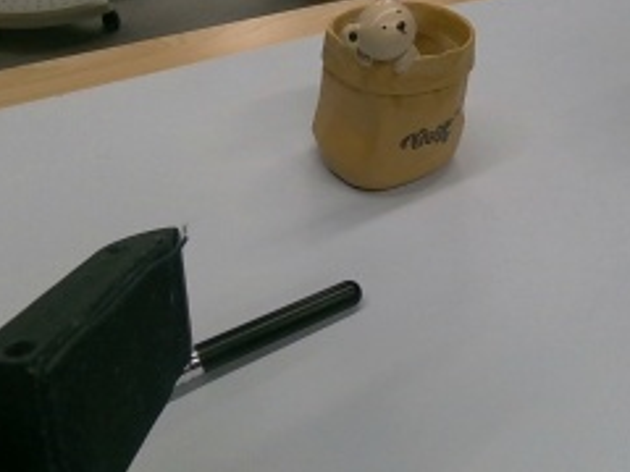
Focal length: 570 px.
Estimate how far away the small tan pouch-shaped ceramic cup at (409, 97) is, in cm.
29.9
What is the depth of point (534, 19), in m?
0.50
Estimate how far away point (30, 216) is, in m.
0.29
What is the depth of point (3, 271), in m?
0.26
